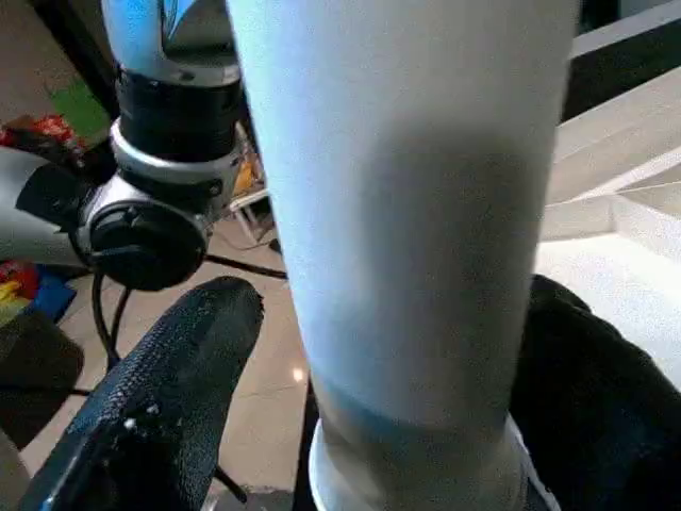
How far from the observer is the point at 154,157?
0.228 metres

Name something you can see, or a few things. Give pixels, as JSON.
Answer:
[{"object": "floor", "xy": [265, 350]}]

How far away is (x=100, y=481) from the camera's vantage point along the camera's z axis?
5.3 cm

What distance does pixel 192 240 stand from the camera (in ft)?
0.836
